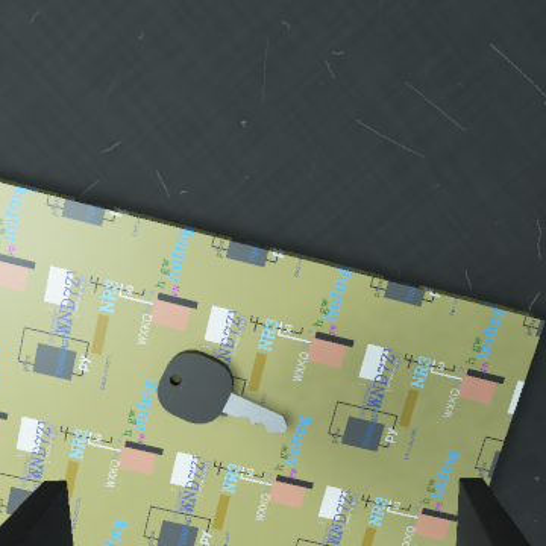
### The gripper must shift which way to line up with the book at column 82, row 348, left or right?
left

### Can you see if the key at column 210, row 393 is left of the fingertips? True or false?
true

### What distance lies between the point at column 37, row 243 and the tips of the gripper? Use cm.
11.9 cm

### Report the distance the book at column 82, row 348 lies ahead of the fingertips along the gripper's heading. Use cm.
7.5 cm

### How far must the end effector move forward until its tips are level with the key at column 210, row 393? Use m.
0.073 m

